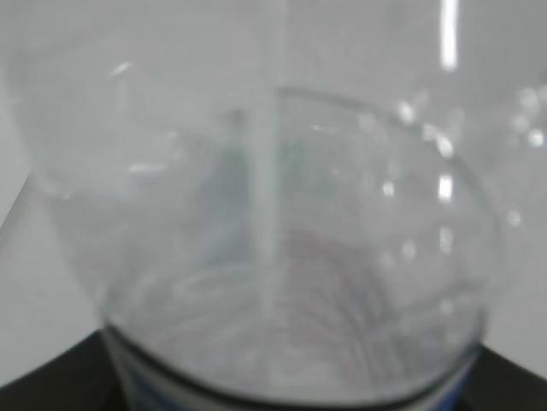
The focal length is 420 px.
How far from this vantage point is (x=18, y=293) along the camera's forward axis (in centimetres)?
40.5

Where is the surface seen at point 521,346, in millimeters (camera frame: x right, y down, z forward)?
(170, 108, 291)

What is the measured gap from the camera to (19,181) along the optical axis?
0.47 m

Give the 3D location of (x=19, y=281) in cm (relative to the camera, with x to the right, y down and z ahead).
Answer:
(-25.0, 8.9, 41.3)

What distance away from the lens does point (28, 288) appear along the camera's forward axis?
0.41m

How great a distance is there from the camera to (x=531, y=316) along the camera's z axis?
0.30 metres

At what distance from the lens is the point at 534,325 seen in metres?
0.29

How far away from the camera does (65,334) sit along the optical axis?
376 mm

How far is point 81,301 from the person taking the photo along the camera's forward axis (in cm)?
39.7

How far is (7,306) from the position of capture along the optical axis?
39.6 cm

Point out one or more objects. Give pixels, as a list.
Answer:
- bottle [273, 223]
